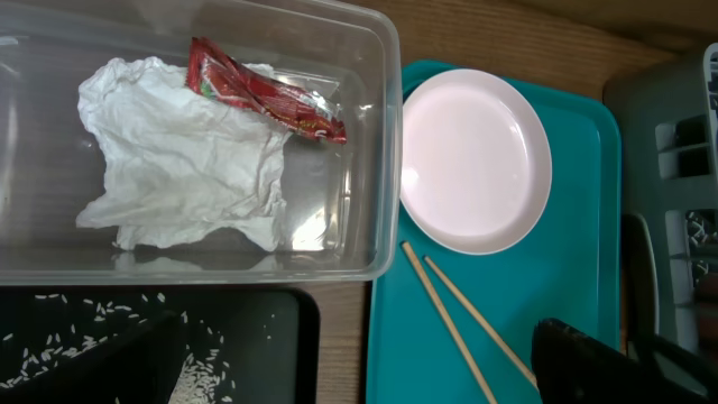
Say how the jaws should travel, in their own frame, to arrive at the red wrapper at pixel (220, 79). Give it in mm. Answer in a sentence.
That's 109 millimetres to the left, 35 millimetres up and 225 millimetres forward.
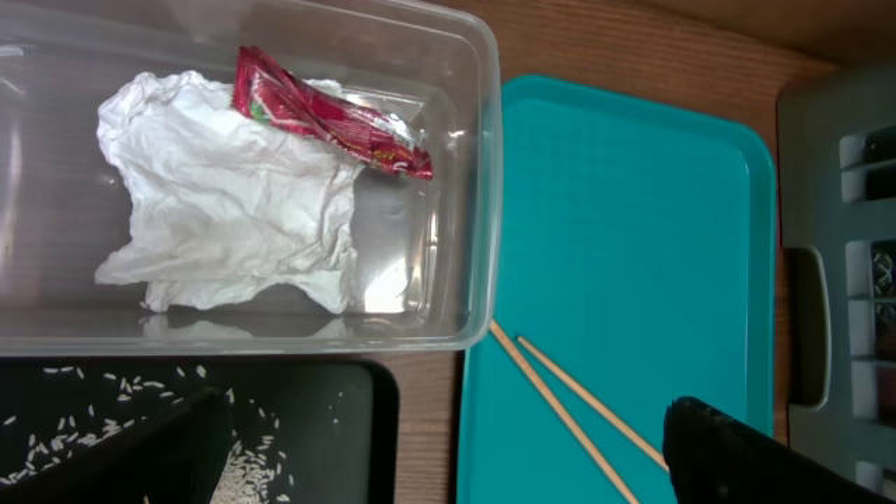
Say how the jaws should travel, in their own frame, to arrive at the red wrapper at pixel (275, 98). Give it in mm. Answer in a sentence.
That's 109 millimetres to the left, 35 millimetres up and 225 millimetres forward.
